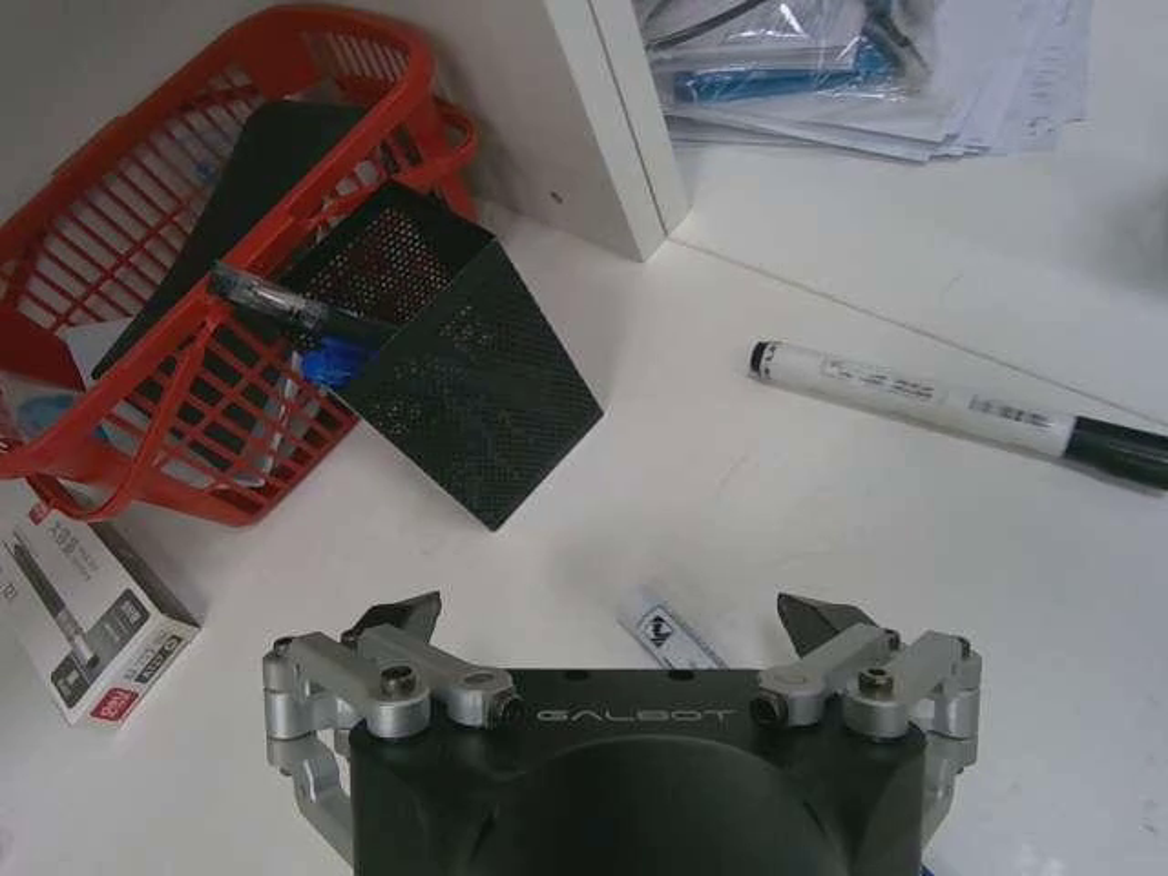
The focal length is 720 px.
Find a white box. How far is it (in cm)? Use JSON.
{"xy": [83, 612], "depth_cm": 30.9}
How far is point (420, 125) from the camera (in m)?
0.279
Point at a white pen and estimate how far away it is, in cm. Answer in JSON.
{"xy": [670, 634], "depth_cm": 23.2}
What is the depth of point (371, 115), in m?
0.260
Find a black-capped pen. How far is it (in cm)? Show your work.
Position in the image: (949, 417)
Endpoints: (956, 433), (967, 387)
Size in pixels = sqrt((967 - 956)^2 + (433 - 387)^2) = 47 px
Physical size: about 1.6 cm
Distance from the camera = focal length * physical size / size in pixels = 720 * 1.6 / 47 = 24.5 cm
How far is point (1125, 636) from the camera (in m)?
0.199
